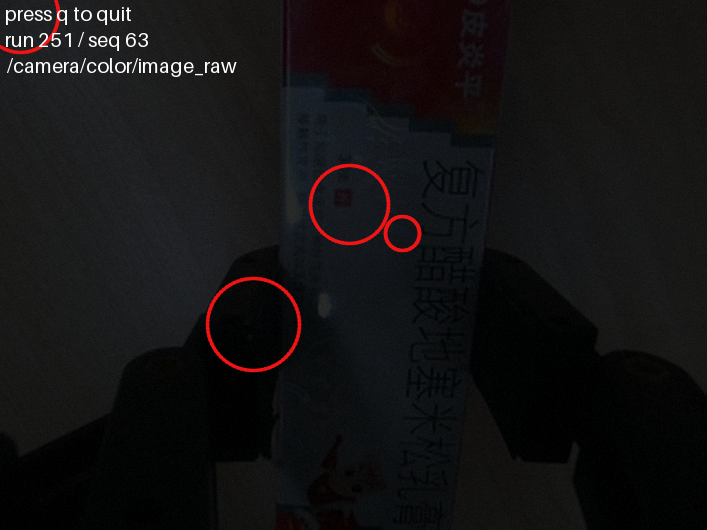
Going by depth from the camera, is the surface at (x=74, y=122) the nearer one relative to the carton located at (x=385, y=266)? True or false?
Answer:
False
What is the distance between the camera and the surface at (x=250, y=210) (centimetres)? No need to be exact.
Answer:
The camera sees the surface at (x=250, y=210) at a depth of 15 centimeters.
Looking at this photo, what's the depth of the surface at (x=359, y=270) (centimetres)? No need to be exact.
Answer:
The surface at (x=359, y=270) has a depth from the camera of 8 centimeters.
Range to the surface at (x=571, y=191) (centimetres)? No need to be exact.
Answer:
The depth of the surface at (x=571, y=191) is 16 centimeters.
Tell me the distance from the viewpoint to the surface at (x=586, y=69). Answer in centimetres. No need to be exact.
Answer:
The photo places the surface at (x=586, y=69) at a depth of 16 centimeters.
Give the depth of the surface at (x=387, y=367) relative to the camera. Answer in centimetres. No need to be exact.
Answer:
The camera is separated from the surface at (x=387, y=367) by 8 centimeters.
